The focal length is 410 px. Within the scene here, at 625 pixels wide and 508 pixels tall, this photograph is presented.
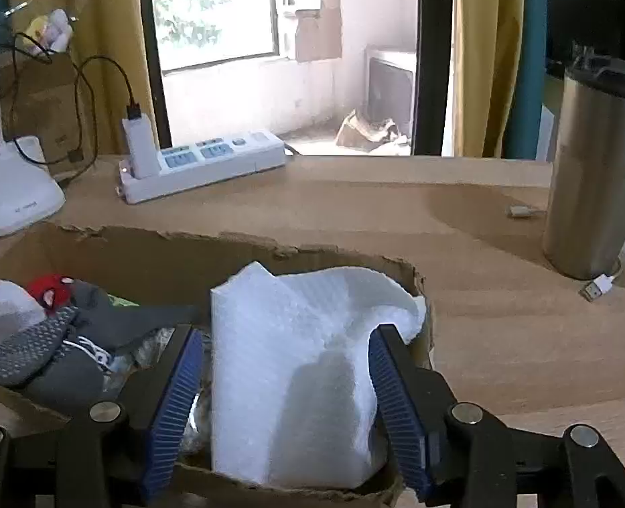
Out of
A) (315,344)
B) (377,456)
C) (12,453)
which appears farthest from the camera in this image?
(315,344)

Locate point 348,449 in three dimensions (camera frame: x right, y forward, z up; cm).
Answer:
(1.3, 13.3, -6.8)

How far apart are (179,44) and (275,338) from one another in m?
2.294

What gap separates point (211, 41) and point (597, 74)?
2271mm

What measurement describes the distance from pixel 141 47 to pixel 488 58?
72.8 centimetres

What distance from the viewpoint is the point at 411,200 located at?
1.307 ft

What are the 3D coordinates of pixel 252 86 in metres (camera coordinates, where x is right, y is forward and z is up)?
(-0.340, 2.251, 0.970)

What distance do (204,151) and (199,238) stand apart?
0.824 ft

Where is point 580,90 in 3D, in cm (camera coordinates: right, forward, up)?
(18.5, 22.2, 10.6)

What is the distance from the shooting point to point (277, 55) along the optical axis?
2.239 meters

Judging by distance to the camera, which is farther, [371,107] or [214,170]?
[371,107]

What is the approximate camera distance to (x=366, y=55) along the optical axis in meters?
2.377

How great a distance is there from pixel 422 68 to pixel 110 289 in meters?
1.135

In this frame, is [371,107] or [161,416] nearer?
[161,416]

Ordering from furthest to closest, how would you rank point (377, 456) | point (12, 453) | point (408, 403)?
point (377, 456)
point (408, 403)
point (12, 453)

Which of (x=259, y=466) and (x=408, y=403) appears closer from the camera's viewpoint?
(x=408, y=403)

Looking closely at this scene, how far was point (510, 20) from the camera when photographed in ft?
2.533

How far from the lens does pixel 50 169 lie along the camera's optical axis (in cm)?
44.5

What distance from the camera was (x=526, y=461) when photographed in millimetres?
70

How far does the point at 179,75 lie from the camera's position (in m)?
2.048

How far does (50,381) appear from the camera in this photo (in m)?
0.158

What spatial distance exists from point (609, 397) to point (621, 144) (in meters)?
0.163

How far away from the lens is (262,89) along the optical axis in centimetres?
228.6
